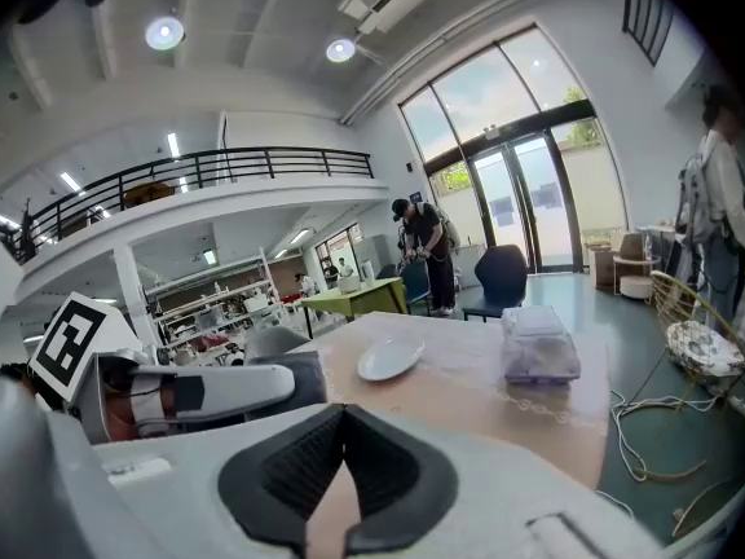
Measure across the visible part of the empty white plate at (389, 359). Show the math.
True size ≈ 13.4 cm
Edges: (357, 367), (424, 350)
Size in pixels = √((424 − 357)² + (367 − 350)²) = 69 px
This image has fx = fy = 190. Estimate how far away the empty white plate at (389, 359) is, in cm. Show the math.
Depth = focal length × true size ÷ size in pixels = 190 × 13.4 ÷ 69 = 36.9 cm
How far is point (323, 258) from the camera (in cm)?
527.3
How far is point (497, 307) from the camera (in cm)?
119.6
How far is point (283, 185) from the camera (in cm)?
297.5
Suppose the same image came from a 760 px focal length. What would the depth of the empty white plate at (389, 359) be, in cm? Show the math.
Depth = focal length × true size ÷ size in pixels = 760 × 13.4 ÷ 69 = 147.6 cm
